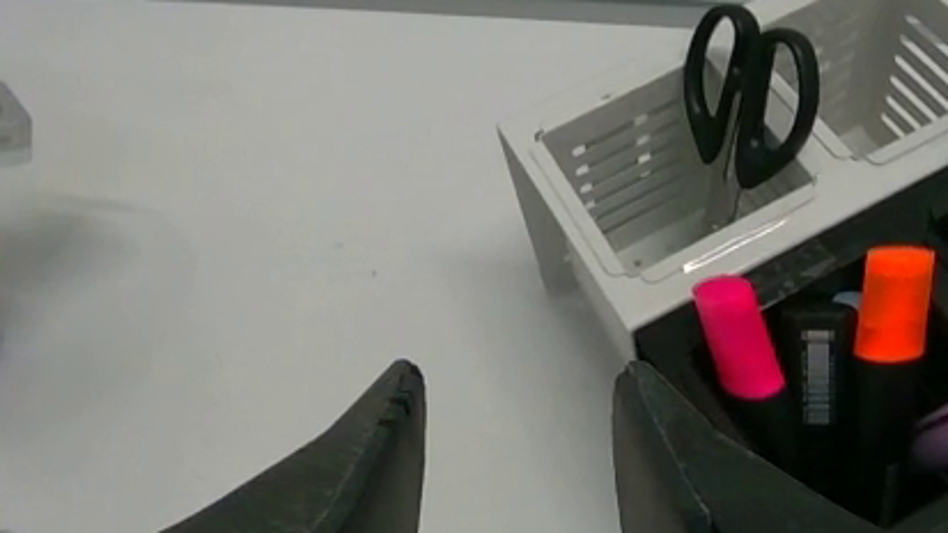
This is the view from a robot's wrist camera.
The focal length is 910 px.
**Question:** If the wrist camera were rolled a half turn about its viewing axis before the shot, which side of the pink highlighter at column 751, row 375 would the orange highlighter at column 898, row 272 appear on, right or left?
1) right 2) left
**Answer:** 2)

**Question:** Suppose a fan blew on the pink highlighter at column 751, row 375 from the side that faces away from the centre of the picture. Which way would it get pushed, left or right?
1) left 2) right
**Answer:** 1)

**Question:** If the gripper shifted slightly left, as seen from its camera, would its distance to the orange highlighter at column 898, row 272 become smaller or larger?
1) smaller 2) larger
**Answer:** 2)

